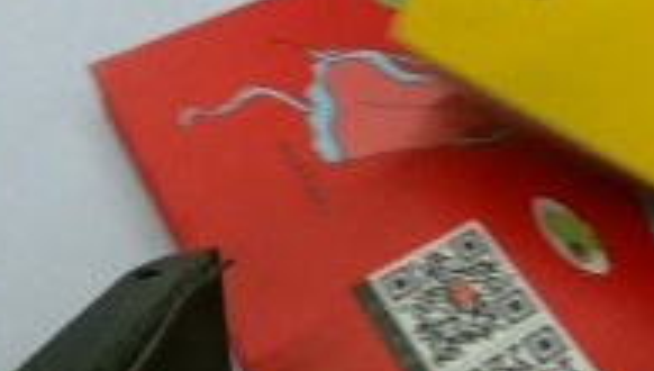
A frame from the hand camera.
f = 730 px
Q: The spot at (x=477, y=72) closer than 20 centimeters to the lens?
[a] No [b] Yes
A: b
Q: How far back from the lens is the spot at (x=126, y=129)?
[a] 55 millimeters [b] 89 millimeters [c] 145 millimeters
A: c
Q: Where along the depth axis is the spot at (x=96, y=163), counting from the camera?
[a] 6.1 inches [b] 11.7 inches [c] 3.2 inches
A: a
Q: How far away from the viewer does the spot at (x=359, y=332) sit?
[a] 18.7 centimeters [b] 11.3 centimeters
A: b
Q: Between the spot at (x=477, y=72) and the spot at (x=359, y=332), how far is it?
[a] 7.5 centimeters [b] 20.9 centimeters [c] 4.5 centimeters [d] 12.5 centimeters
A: c
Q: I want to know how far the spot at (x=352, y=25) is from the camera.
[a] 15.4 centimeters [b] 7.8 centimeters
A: a
